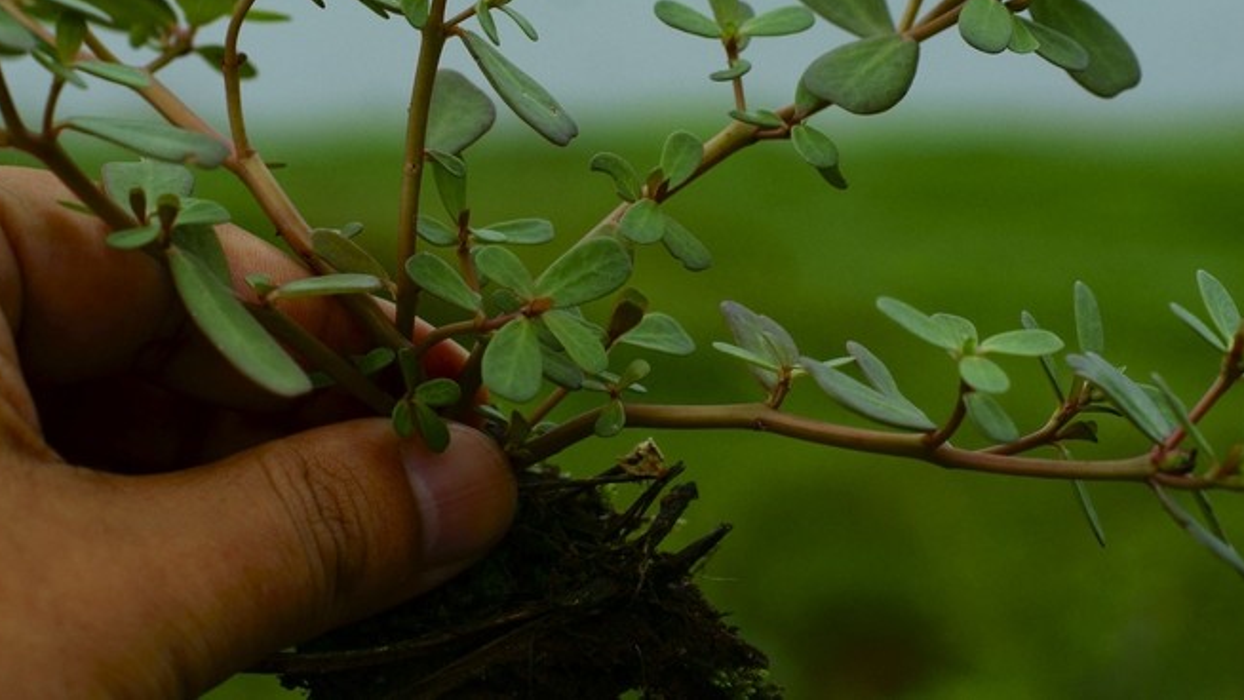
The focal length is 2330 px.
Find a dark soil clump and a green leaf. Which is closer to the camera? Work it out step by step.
Dark soil clump: at (554, 611), depth ≈ 33.2 cm
Green leaf: at (156, 139), depth ≈ 28.4 cm
Compare the depths: 28.4 < 33.2
Answer: green leaf
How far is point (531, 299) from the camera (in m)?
0.31
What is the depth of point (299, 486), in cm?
31.7
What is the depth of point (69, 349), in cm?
34.0
